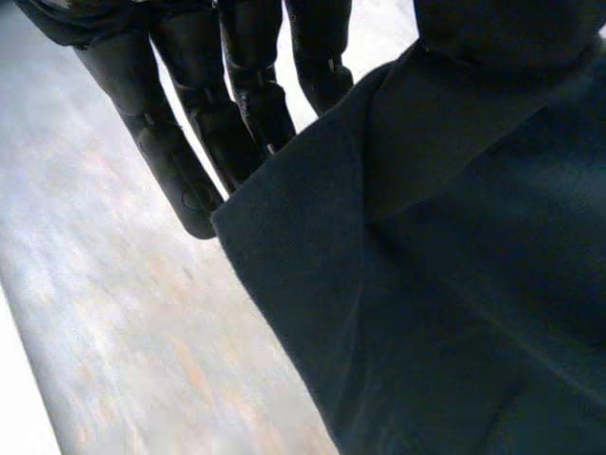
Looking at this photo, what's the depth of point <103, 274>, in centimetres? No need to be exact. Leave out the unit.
68
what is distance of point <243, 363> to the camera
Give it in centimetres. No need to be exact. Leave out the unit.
58
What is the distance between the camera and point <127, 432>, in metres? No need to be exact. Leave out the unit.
0.56
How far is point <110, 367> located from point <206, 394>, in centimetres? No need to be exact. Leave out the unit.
18
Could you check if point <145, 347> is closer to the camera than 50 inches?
Yep.
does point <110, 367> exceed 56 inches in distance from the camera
Nope.
